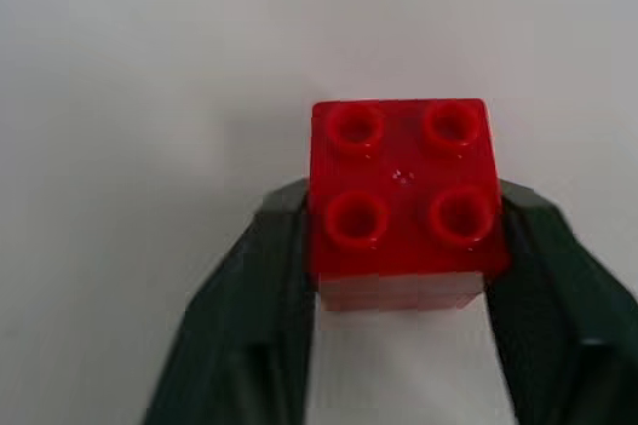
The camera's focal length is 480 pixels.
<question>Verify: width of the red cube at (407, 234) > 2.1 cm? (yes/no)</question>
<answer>Yes.</answer>
